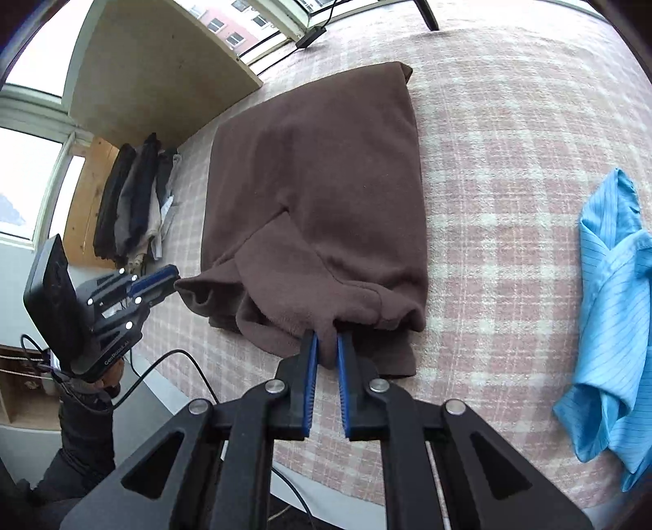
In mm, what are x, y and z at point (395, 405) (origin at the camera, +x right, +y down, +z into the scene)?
(20, 41, 66)

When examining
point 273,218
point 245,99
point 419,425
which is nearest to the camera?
point 419,425

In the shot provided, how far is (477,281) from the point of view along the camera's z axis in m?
0.18

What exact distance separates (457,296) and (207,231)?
0.30 metres

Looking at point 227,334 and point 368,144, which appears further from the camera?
point 227,334

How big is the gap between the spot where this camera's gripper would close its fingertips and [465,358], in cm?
12.3

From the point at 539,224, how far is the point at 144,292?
370mm

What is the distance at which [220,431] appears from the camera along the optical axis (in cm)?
6.2

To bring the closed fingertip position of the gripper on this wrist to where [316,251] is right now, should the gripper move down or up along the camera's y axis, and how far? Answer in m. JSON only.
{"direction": "up", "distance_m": 0.055}

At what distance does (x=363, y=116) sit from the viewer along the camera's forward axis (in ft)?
0.67

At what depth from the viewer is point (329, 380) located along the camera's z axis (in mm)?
235

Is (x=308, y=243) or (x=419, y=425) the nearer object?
(x=419, y=425)

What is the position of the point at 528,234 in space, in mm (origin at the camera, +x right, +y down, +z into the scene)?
(164, -30, 155)

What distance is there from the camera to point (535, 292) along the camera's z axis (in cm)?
14.8

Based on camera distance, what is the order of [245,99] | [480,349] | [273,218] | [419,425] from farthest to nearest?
1. [245,99]
2. [273,218]
3. [480,349]
4. [419,425]

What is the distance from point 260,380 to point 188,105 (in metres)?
0.56

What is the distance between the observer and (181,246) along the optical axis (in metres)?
0.43

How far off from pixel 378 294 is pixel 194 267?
34.4 centimetres

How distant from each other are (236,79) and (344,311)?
18.21 inches

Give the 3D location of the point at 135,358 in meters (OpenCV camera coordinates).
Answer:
(-0.585, 0.264, 0.567)

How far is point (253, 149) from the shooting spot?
0.26 metres

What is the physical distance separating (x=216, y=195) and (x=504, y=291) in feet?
1.11

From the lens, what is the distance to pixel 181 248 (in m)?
0.42

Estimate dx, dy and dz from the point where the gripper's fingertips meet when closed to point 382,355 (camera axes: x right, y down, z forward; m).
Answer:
(0.043, 0.032, 0.064)

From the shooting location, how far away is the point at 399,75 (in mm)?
188

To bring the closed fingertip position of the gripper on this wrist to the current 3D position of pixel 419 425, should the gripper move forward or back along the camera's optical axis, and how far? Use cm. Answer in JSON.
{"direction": "back", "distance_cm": 7.3}

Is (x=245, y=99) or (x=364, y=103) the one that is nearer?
(x=364, y=103)
